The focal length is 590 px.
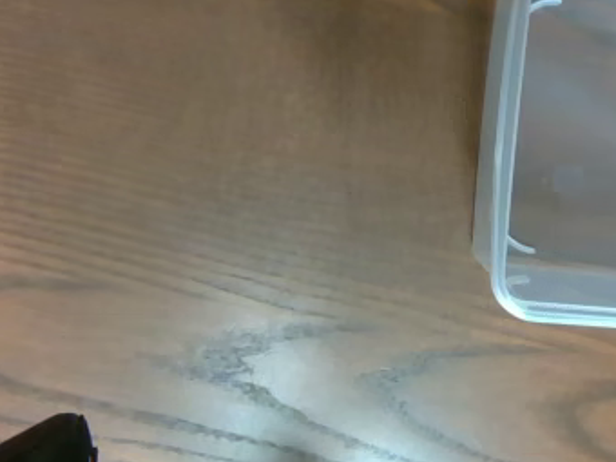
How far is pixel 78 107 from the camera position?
13.28 inches

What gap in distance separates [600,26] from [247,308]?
0.258 metres

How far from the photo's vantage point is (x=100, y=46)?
13.15 inches

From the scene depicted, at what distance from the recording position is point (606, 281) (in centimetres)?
32.5

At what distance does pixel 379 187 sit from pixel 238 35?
0.112 meters

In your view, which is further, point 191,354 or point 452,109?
point 191,354

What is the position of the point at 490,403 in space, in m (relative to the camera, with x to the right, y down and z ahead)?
(0.108, 0.102, 0.336)

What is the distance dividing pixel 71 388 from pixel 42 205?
10.1cm

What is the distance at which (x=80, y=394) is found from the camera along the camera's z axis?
351mm

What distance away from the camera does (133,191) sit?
0.339 m

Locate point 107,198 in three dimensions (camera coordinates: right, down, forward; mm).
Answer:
(-105, -18, 341)

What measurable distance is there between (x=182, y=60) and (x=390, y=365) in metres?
0.204

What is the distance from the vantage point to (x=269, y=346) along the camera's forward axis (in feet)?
1.123

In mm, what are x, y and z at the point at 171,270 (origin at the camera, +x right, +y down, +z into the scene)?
(-73, 22, 342)

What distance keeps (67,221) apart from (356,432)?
19.7 cm

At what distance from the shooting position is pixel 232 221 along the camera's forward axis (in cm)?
33.7

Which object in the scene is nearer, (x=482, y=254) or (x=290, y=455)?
(x=482, y=254)

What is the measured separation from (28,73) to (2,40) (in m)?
0.020

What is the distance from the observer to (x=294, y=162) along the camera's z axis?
0.332 m

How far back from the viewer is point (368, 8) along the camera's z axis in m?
0.322
